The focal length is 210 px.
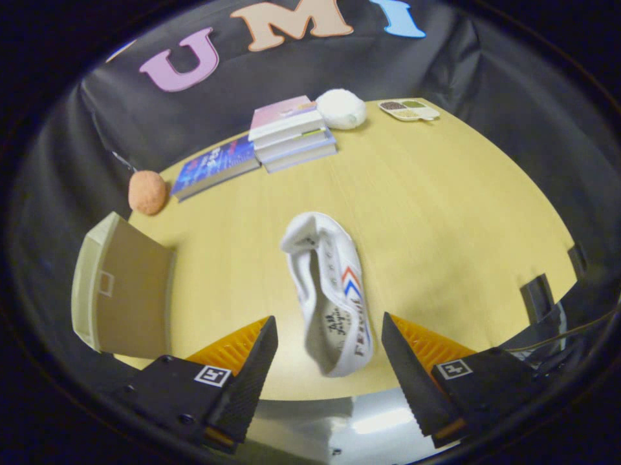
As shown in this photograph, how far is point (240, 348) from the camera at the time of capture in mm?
97

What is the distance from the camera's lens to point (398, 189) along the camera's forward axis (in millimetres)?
345

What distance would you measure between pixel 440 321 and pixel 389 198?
0.24 meters

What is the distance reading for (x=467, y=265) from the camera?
23.7cm

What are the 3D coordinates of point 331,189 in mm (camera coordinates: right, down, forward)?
(38, -91, 382)

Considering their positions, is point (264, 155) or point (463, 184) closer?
point (463, 184)

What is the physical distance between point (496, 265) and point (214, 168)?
0.63m

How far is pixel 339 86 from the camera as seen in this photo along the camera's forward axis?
59.1 cm

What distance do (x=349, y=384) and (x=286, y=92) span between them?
92.1cm

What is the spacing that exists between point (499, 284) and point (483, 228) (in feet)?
0.36

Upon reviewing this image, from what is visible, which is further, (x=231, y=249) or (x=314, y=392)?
(x=231, y=249)

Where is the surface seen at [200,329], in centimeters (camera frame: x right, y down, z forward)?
(-18.8, 18.0, 28.5)

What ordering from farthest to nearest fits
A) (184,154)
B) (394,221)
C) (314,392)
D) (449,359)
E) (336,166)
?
(184,154) → (336,166) → (394,221) → (314,392) → (449,359)

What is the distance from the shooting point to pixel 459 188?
31.1 centimetres

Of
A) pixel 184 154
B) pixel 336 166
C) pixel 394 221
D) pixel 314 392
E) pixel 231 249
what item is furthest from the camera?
pixel 184 154

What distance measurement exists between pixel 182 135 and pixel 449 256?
98.8 cm

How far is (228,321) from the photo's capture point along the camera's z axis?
284 millimetres

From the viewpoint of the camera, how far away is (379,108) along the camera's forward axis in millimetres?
544

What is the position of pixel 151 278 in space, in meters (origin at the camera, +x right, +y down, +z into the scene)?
(-0.307, 0.094, 0.313)

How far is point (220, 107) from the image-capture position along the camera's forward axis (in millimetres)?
622

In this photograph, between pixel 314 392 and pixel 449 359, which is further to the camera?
pixel 314 392

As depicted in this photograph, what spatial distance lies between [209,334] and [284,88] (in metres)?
0.85

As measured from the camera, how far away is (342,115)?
42.3cm
